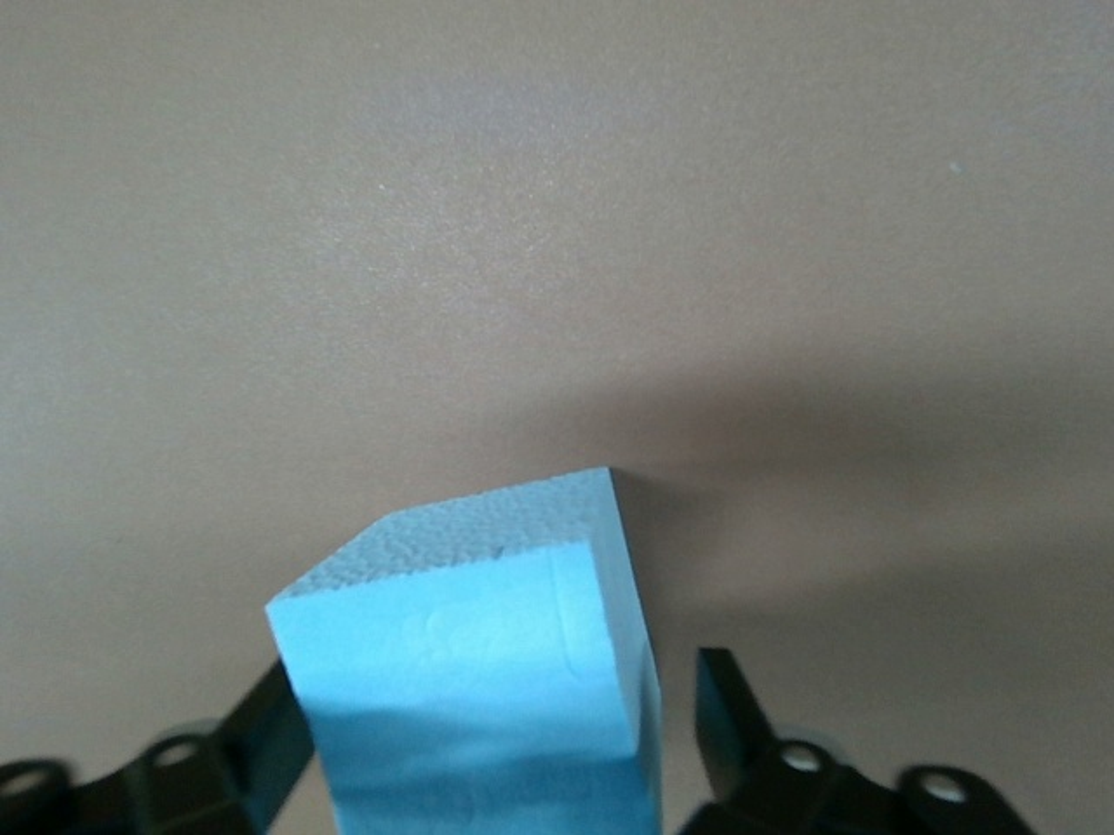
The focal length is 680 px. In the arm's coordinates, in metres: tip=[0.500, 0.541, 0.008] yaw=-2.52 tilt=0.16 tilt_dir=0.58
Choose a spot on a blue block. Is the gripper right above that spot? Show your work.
Blue block: pixel (476, 681)
Spot straight below the gripper: (517, 665)
Error right in the image ≈ 0.005 m (measured parallel to the ground, though from here the point appears left of the landing spot)
Error up in the image ≈ 0.024 m (measured parallel to the ground, though from here the point appears below the landing spot)
Image right, in the arm's axes = (cos(yaw), sin(yaw)) = (cos(-2.52), sin(-2.52)) = (-0.813, -0.582)
Image up, in the arm's axes = (-sin(yaw), cos(yaw)) = (0.582, -0.813)
Move = error right × image right + error up × image up = 0.005 × (-0.813, -0.582) + 0.024 × (0.582, -0.813) = (0.010, -0.022) m
New position = tip + move = (0.500, 0.541) + (0.010, -0.022) = (0.510, 0.519) m
Length of the move = √(0.010² + (-0.022)²) = 0.024 m
Lined up (within 0.02 m)? 0.024 ≥ 0.02, so no
